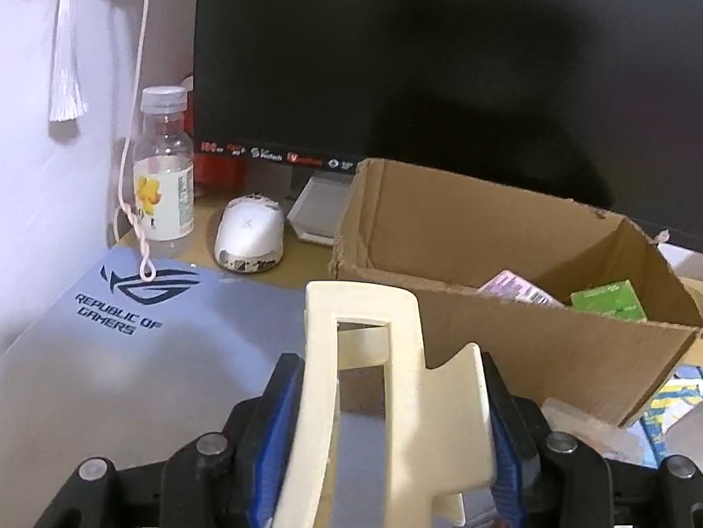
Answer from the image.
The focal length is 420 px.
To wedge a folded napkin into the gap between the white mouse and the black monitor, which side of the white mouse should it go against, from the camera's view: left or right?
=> right
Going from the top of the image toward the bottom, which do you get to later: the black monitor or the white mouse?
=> the white mouse
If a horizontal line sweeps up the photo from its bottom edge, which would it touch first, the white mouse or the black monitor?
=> the white mouse
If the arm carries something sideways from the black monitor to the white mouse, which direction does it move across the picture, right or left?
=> left
